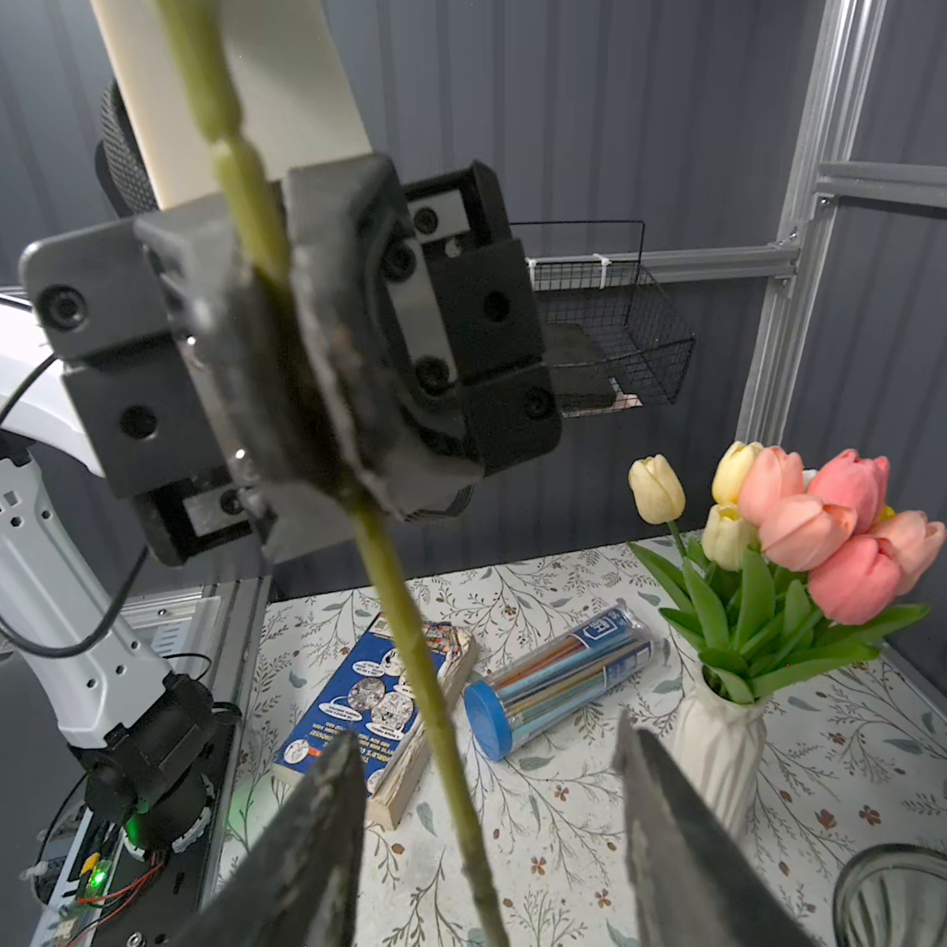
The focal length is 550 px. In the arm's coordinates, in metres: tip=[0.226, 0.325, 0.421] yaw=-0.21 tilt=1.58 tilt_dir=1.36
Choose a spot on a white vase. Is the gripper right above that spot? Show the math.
White vase: pixel (725, 749)
Spot straight below the gripper: below the picture
Gap right in the picture ≈ 0.158 m
Gap up in the picture ≈ 0.197 m
Picture right, in the arm's axes = (cos(yaw), sin(yaw)) = (cos(-0.21), sin(-0.21)) = (0.978, -0.208)
Picture up, in the arm's axes = (-sin(yaw), cos(yaw)) = (0.208, 0.978)
Move = gap right * picture right + gap up * picture up = 0.158 * (0.978, -0.208) + 0.197 * (0.208, 0.978) = (0.196, 0.160) m
New position = tip + move = (0.226, 0.325) + (0.196, 0.160) = (0.422, 0.485) m
Distance to move = sqrt(0.196^2 + 0.160^2) = 0.253 m
Lined up (within 0.02 m)? 0.253 >= 0.02, so no
